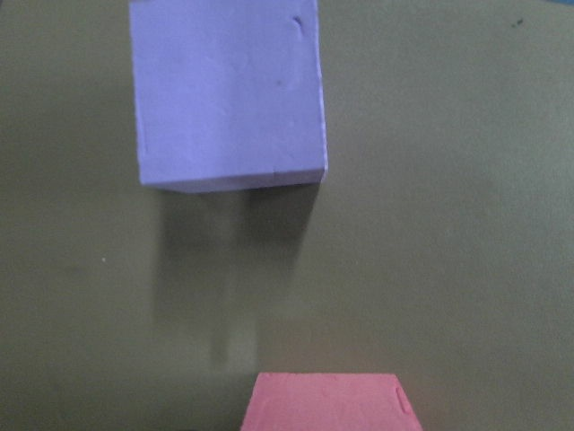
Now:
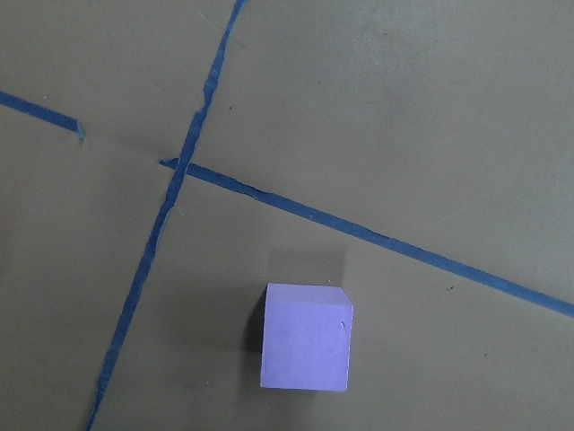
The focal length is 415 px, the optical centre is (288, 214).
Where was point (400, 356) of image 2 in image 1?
[441, 163]
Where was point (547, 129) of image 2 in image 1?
out of view
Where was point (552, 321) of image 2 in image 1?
out of view
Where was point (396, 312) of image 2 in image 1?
[422, 84]
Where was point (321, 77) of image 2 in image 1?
out of view
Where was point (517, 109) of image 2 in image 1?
out of view
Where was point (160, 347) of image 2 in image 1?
[19, 207]
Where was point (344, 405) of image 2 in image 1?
[353, 269]
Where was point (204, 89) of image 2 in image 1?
out of view
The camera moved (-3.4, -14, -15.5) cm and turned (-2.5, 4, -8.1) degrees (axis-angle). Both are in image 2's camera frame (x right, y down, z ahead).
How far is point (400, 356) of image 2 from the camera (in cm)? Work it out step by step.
Match in image 1: (441, 163)
Lens distortion: small
Without the rotation = (441, 163) rotated by (2.5, -4, 8.1) degrees = (416, 166)
Shift in y = 166 - 356 = -190 px
Pixels from centre = 166 - 214 = -48 px
Depth = (focal length * move down - pixels from centre * move ahead) / shift = (415 * (-14) - (-48) * (-15.5)) / (-190) = (-5810 - 744) / (-190) = -6554 / (-190) = 34.5 cm
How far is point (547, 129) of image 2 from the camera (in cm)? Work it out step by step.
Match in image 1: out of view, so can't triangulate
Depth by eye ~ 33.6 cm
